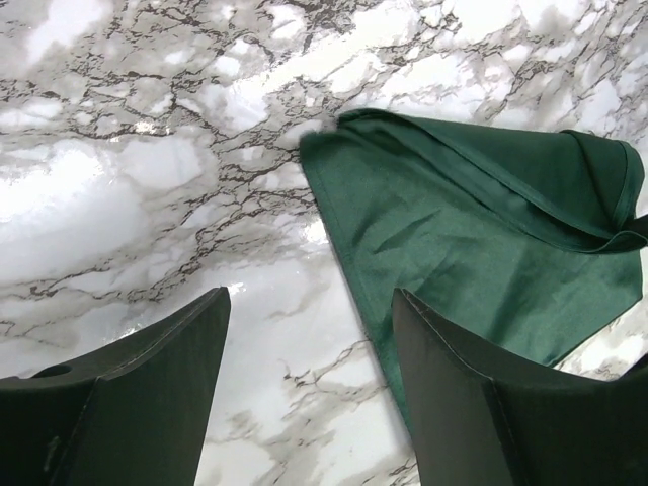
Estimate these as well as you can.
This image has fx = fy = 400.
Tell the distance of the fingers tips to the marble. Use m. Leave out the unit.
0.104
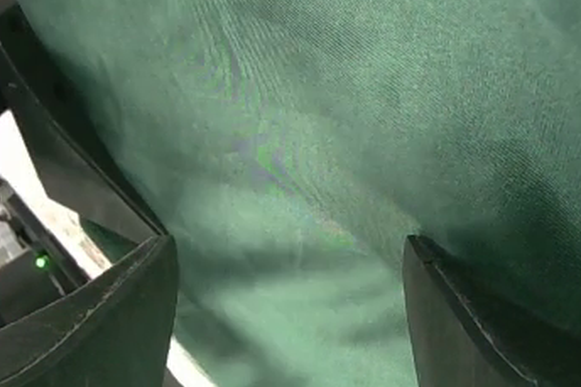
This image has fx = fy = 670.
Tell the distance of the fingers tips to the cloth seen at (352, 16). Use m. Leave out the unit.
0.055
